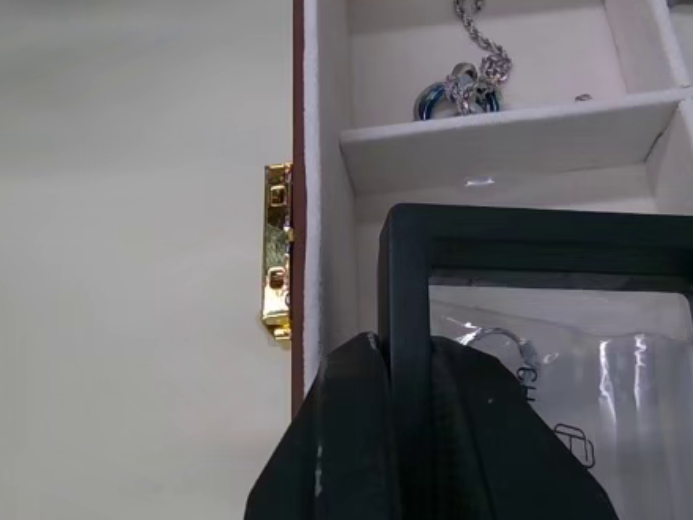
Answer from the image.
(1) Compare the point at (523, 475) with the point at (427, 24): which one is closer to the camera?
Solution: In the depth comparison of the point at (523, 475) and the point at (427, 24), the closer one is the point at (523, 475).
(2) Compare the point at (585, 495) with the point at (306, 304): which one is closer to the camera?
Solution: In the depth comparison of the point at (585, 495) and the point at (306, 304), the closer one is the point at (585, 495).
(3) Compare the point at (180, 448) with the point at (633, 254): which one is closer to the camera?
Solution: In the depth comparison of the point at (180, 448) and the point at (633, 254), the closer one is the point at (633, 254).
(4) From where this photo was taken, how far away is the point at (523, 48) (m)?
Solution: By my estimate, the point at (523, 48) is 0.177 meters from the camera.
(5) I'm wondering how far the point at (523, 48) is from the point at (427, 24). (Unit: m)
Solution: The point at (523, 48) lies at a distance from the point at (427, 24) of about 0.029 meters.
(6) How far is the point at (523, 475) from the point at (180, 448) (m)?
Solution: The point at (523, 475) and the point at (180, 448) sit about 0.111 meters from each other.
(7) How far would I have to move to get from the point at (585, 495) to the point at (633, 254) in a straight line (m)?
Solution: From the point at (585, 495) to the point at (633, 254) it is 0.054 meters.
